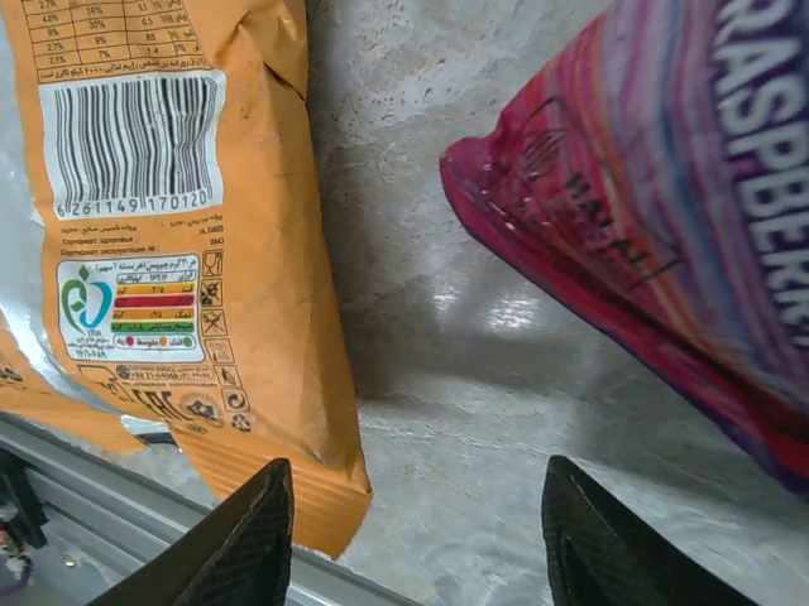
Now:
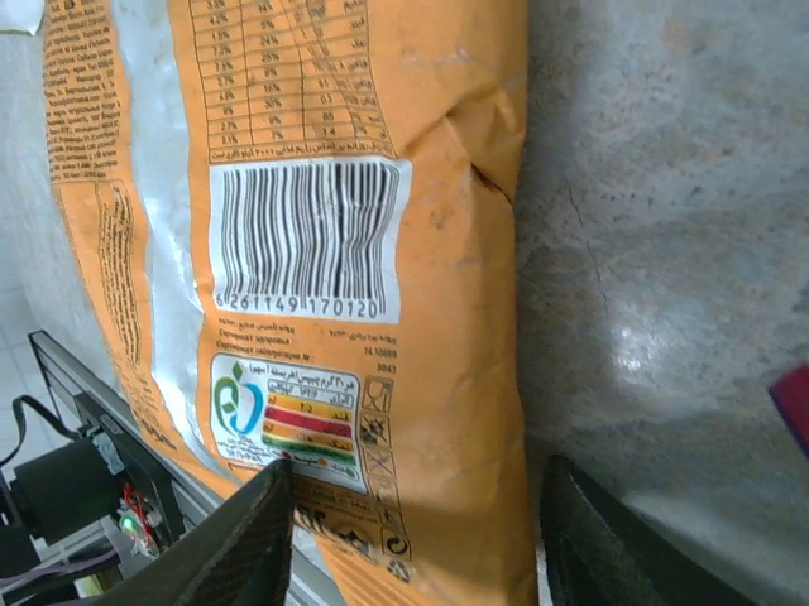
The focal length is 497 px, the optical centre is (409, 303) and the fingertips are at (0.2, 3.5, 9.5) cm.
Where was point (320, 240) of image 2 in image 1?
[153, 147]
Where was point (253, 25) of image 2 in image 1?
out of view
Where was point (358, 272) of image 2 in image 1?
[188, 169]
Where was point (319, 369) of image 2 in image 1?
[166, 256]
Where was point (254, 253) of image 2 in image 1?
[92, 164]
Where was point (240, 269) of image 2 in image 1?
[79, 180]
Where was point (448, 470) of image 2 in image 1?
[269, 313]
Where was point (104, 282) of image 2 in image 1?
out of view
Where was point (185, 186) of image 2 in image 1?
[14, 105]
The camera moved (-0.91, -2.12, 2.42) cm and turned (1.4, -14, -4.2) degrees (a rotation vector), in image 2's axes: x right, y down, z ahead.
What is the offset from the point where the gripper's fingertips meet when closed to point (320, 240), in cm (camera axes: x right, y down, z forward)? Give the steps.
Same point in image 1: (153, 147)
Lens distortion: small
With the camera's turn undone = (153, 147) rotated by (-1.4, 14, 4.2) degrees = (303, 160)
Shift in y = 160 - 240 = -80 px
Pixels from centre = 160 - 303 = -143 px
Depth = (focal length * move down - pixels from centre * move ahead) / shift = (497 * (-2.12) - (-143) * 2.42) / (-80) = (-1053.64 - (-346.06)) / (-80) = -707.58 / (-80) = 8.8 cm
Right of the camera = (x - centre x) * depth / focal length = (320 - 409) * 8.8 / 497 = -1.6 cm
Down from the camera = (y - centre y) * depth / focal length = (240 - 303) * 8.8 / 497 = -1.1 cm
Offset = (right, down, depth) - fingertips = (-1.6, -1.1, 8.8) - (0.2, 3.5, 9.5) = (-1.8, -4.6, -0.7) cm
Between the fingers? no
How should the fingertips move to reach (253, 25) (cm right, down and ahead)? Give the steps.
Same point in image 1: out of view, so can't triangulate
Depth by eye ~ 8.7 cm
Right of the camera = (x - centre x) * depth / focal length = (253 - 409) * 8.7 / 497 = -2.7 cm
Down from the camera = (y - centre y) * depth / focal length = (25 - 303) * 8.7 / 497 = -4.9 cm
Offset = (right, down, depth) - fingertips = (-2.7, -4.9, 8.7) - (0.2, 3.5, 9.5) = (-2.9, -8.4, -0.8) cm
Between the fingers? no
